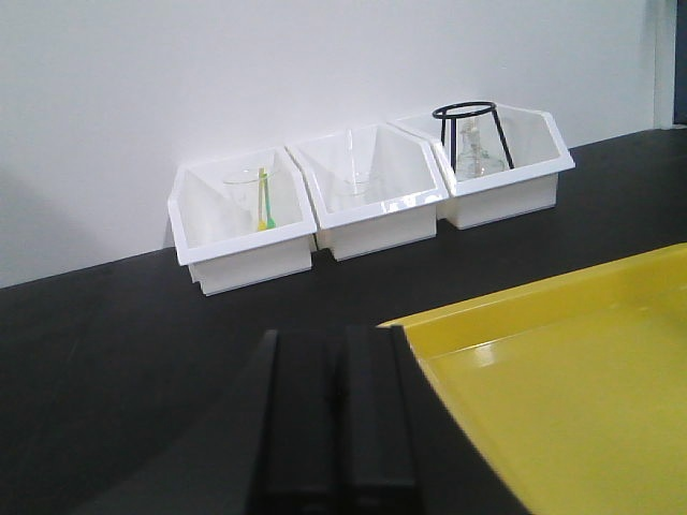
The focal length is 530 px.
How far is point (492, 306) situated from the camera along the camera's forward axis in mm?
420

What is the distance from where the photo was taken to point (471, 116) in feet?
2.133

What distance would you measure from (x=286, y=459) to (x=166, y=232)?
2.410ft

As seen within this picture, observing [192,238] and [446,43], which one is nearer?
[192,238]

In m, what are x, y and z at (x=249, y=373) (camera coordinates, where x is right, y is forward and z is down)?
(-0.015, 0.095, 0.025)

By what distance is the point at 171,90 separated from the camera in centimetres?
71.4

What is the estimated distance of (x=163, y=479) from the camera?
0.220 feet

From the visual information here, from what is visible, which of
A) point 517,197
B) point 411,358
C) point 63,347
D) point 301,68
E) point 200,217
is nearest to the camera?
point 411,358

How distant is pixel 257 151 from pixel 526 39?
43.7 cm

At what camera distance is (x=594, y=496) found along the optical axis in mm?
285

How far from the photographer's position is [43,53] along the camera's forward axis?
667mm

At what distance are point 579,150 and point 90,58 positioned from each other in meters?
0.729

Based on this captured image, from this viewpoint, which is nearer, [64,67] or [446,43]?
[64,67]

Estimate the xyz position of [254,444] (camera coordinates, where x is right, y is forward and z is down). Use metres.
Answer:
(-0.011, 0.074, 0.029)

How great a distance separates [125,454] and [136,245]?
43.3 centimetres

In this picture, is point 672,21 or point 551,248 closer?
point 551,248

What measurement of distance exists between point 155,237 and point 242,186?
0.148 metres

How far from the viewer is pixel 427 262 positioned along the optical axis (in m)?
0.578

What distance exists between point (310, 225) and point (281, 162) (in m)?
0.143

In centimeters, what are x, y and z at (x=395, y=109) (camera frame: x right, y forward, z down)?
(9.4, 79.1, -18.8)

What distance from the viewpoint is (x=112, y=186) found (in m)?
0.734

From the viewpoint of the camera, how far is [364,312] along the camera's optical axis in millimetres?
504

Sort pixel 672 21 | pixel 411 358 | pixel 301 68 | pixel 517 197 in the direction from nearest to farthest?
pixel 411 358 → pixel 517 197 → pixel 301 68 → pixel 672 21
